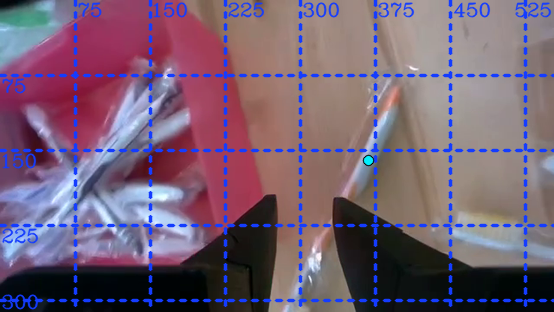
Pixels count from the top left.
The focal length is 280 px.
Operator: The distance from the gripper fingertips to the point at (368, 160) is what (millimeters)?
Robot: 82
